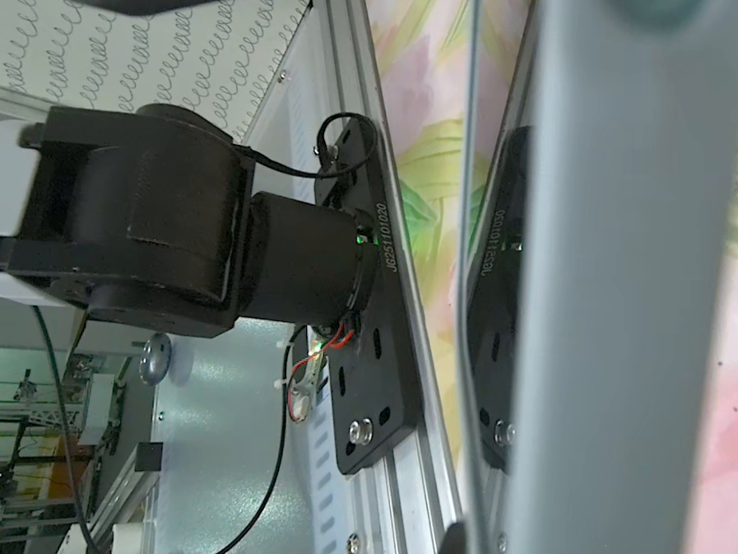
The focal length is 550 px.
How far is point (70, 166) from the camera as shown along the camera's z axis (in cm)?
25.3

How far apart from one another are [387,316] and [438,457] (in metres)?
0.073

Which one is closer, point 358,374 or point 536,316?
point 536,316

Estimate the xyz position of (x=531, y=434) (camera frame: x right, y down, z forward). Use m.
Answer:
(0.012, 0.010, 0.039)

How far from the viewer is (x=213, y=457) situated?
1.743 ft

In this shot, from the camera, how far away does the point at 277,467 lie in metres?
0.394

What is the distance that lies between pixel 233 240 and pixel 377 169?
100mm

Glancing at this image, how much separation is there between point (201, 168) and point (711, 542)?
0.762ft

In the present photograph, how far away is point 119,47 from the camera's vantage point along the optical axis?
557mm

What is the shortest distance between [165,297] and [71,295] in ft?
0.117

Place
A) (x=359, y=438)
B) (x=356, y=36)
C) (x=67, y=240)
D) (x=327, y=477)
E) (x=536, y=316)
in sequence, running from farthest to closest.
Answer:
(x=356, y=36) > (x=327, y=477) > (x=359, y=438) > (x=67, y=240) > (x=536, y=316)

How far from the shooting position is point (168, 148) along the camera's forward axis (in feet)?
0.834

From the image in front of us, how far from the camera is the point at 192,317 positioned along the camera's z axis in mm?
272

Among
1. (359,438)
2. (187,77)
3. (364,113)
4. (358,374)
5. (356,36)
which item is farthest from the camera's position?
(187,77)

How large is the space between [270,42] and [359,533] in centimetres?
43.8

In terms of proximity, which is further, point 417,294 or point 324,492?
point 324,492

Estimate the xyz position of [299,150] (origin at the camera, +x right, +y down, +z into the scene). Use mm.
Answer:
(-52, -99, 474)

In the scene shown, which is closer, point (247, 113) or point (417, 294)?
point (417, 294)

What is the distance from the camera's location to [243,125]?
0.634 m

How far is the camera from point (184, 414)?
647 mm

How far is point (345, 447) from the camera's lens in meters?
0.304

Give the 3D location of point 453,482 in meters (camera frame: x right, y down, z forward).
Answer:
(0.037, 0.079, 0.234)

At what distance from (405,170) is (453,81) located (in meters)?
0.055
